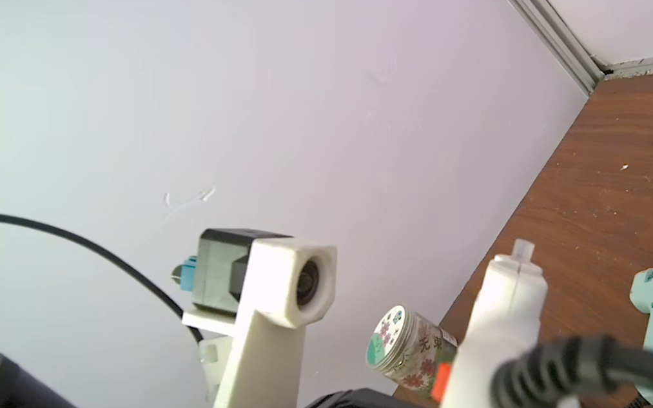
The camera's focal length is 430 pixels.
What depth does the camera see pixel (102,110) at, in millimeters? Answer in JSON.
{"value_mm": 590}
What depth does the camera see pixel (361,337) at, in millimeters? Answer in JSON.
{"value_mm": 663}
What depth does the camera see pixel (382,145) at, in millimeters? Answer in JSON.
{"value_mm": 618}
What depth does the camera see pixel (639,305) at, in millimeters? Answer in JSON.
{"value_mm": 304}
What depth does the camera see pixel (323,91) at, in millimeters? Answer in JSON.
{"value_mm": 601}
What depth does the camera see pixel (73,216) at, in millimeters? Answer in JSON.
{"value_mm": 607}
